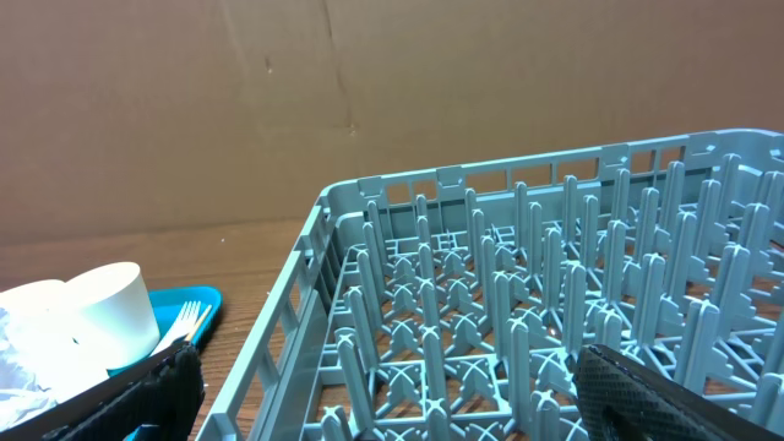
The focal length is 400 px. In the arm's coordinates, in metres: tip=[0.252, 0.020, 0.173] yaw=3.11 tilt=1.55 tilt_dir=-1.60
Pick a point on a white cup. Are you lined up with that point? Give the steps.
White cup: pixel (113, 325)
Going straight down, the gripper lands: below the image
Error right in the image ≈ -0.272 m
Error up in the image ≈ 0.206 m
Image right, in the arm's axes = (cos(yaw), sin(yaw)) = (cos(3.11), sin(3.11)) = (-1.000, 0.032)
Image up, in the arm's axes = (-sin(yaw), cos(yaw)) = (-0.032, -1.000)
Move = error right · image right + error up · image up = -0.272 · (-1.000, 0.032) + 0.206 · (-0.032, -1.000) = (0.265, -0.215) m
New position = tip + move = (0.252, 0.020) + (0.265, -0.215) = (0.517, -0.195) m
Distance to move = √(0.265² + (-0.215)²) = 0.341 m
Lined up (within 0.02 m)? 0.341 ≥ 0.02, so no
